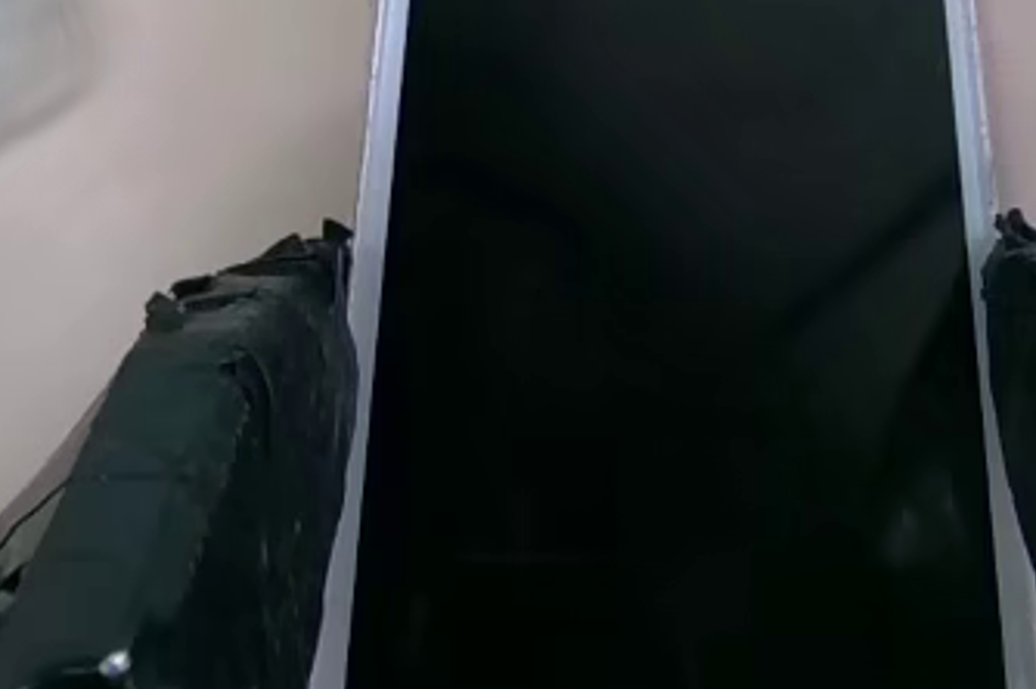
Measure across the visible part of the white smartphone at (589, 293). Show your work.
True size ≈ 5.2 cm
Endpoints: (355, 293), (981, 293)
Size in pixels = 981 − 355 = 626 px
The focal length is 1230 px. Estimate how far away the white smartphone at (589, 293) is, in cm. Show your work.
Distance = focal length × true size / size in pixels = 1230 × 5.2 / 626 = 10.2 cm
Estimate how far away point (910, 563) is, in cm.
9.2
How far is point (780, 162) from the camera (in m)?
0.106
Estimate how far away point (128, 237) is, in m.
0.114
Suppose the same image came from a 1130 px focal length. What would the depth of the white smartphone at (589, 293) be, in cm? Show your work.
Distance = focal length × true size / size in pixels = 1130 × 5.2 / 626 = 9.4 cm
